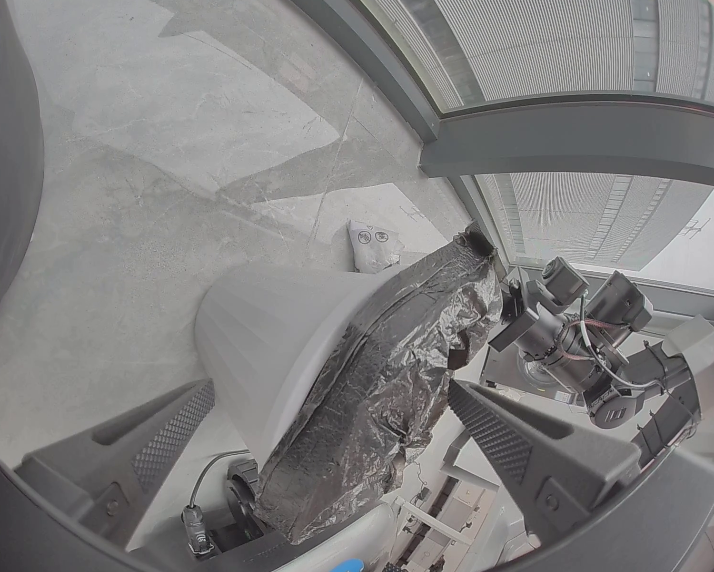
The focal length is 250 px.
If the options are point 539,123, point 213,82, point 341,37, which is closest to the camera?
point 213,82

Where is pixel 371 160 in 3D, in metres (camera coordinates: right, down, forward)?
(0.032, -0.242, 0.445)

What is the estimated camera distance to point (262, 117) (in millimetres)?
271

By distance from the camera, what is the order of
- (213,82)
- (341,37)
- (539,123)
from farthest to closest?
(539,123) > (341,37) > (213,82)

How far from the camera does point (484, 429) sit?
3.02 inches

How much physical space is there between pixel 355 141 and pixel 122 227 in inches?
15.21

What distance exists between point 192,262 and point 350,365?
0.832 ft

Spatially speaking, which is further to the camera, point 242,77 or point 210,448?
point 210,448

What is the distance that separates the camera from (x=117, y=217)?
0.179m

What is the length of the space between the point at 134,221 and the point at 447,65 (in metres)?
0.617

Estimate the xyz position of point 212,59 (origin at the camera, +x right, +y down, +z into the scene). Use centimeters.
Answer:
(-17.1, -27.7, 19.6)

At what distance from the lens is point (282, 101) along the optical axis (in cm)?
28.4

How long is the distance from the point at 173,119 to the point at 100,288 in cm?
20.4

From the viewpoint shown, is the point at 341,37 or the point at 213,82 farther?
the point at 341,37

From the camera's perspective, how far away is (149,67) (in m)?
0.148

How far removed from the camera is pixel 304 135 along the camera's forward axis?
0.327 m

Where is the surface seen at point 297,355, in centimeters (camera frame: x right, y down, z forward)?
(-2.7, 3.2, 11.0)

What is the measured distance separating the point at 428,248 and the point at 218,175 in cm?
56.6

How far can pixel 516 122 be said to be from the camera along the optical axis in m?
0.424

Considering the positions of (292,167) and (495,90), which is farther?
(495,90)

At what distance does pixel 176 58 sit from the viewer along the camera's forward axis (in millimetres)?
166

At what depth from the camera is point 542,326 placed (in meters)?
0.207

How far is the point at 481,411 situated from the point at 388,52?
0.575 metres
